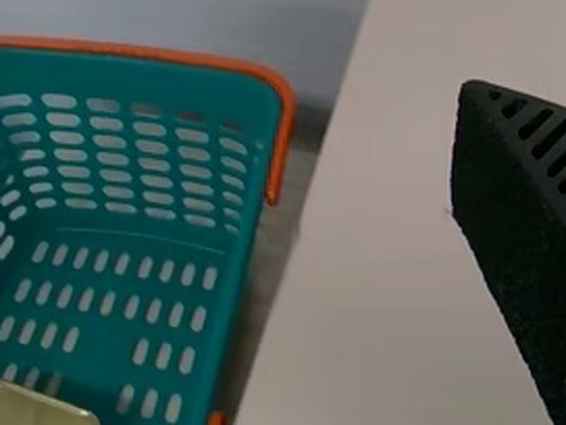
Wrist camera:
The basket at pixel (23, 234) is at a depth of 662 mm.
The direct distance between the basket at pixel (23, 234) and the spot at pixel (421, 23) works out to 366 mm.
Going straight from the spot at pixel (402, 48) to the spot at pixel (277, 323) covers 195 mm.
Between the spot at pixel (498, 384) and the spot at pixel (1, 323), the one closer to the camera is the spot at pixel (498, 384).
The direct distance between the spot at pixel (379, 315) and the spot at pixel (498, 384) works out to 58 mm.
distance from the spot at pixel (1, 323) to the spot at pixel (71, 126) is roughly 162 mm
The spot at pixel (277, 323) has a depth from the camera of 381 mm.
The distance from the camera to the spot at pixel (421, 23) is 495 mm.
